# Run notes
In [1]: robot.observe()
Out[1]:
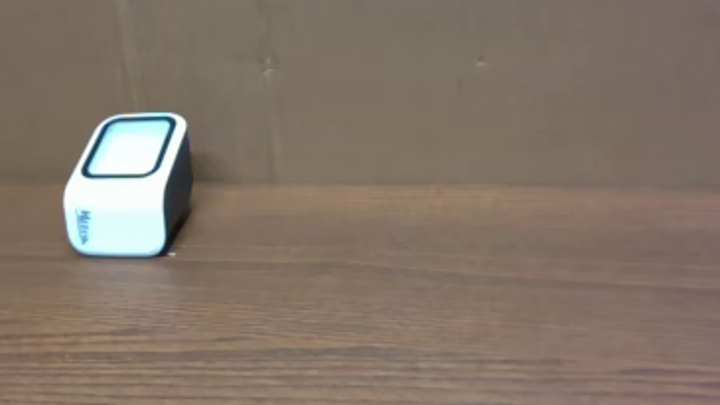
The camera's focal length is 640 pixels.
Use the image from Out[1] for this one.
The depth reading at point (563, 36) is 0.564 m.
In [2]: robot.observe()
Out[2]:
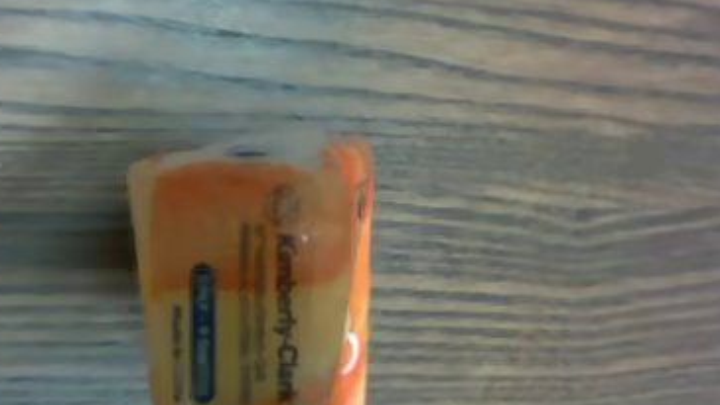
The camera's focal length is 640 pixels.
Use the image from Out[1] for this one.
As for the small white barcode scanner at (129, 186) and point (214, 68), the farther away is point (214, 68).
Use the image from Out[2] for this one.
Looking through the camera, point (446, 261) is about 0.156 m away.
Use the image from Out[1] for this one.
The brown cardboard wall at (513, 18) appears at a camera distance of 0.562 m.
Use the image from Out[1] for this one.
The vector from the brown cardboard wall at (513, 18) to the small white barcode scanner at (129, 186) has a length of 0.347 m.
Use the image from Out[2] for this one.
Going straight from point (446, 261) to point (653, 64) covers 0.070 m.
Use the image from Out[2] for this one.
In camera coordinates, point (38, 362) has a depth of 0.127 m.
